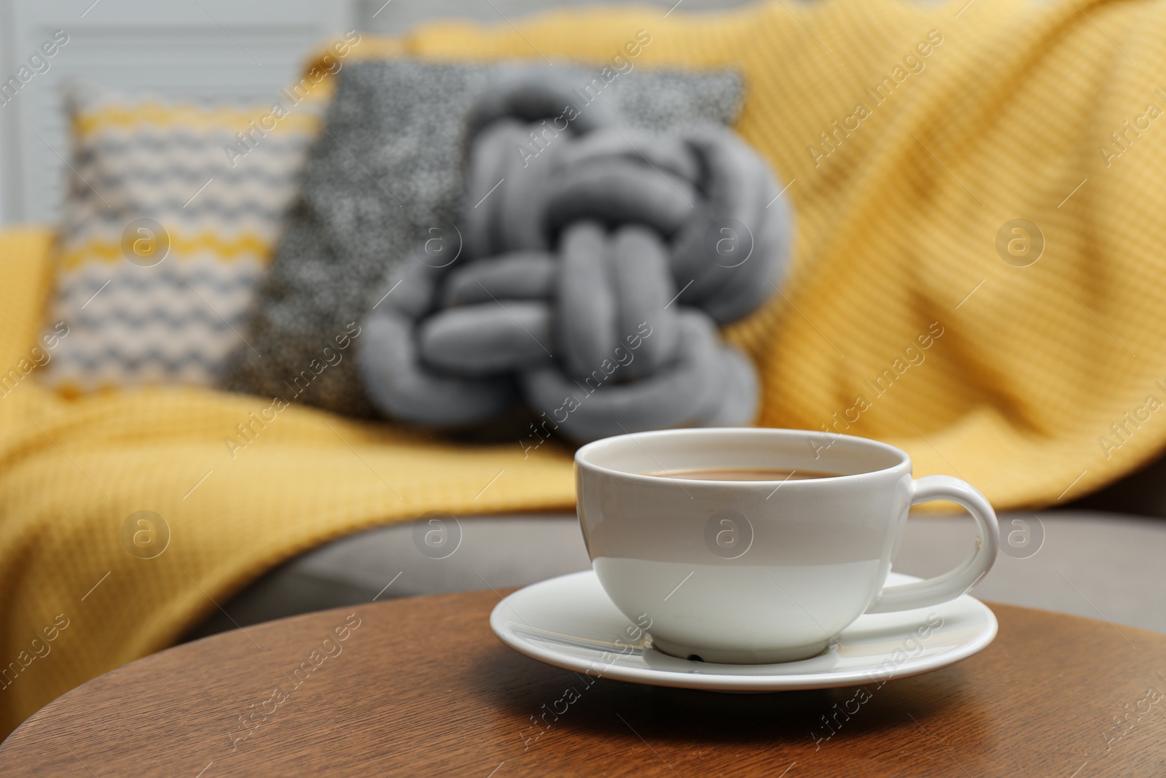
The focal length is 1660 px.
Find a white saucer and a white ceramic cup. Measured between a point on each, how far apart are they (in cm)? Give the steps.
White saucer: at (847, 661), depth ≈ 50.7 cm
White ceramic cup: at (761, 537), depth ≈ 49.4 cm
Difference in the image plane ≈ 4.8 cm
Depth difference = 50.7 − 49.4 = 1.3 cm
Total distance = √(difference in the image plane² + depth difference²) = √(4.8² + 1.3²) = 5.0 cm
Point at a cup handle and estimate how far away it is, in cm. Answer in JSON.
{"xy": [961, 572], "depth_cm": 51.9}
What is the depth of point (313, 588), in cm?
77.2
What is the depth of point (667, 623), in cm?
51.0
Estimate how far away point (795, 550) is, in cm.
49.5
